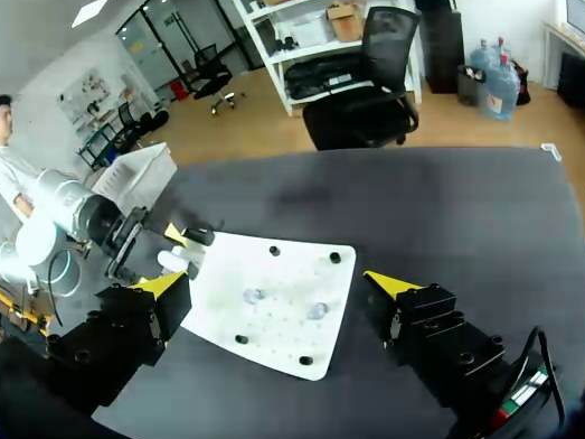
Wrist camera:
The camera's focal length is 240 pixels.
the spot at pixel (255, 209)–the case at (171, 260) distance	15.5 centimetres
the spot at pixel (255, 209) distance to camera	37.9 centimetres
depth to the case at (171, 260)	31.2 centimetres
